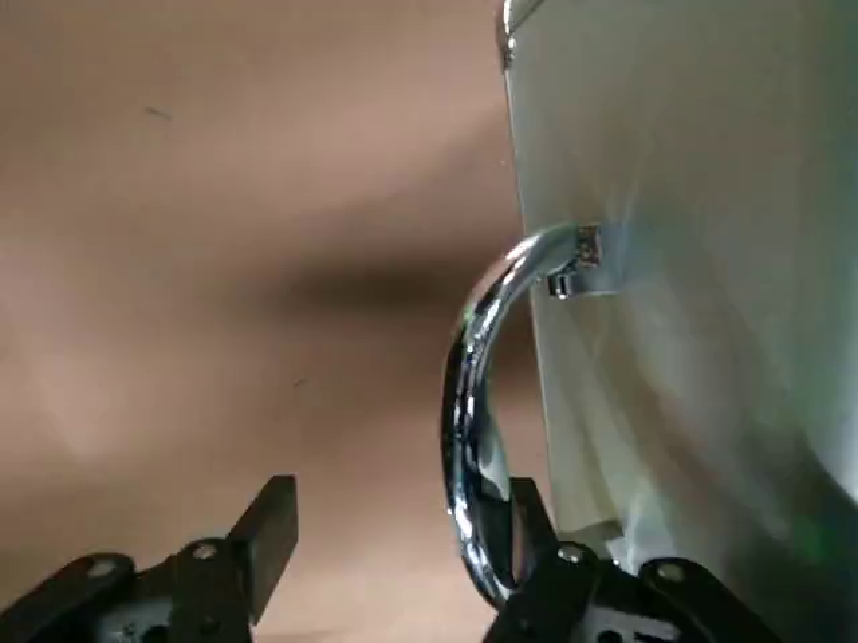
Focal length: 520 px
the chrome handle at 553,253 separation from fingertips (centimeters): 8.5
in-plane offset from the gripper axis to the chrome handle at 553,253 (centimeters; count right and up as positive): 4.4, 7.3
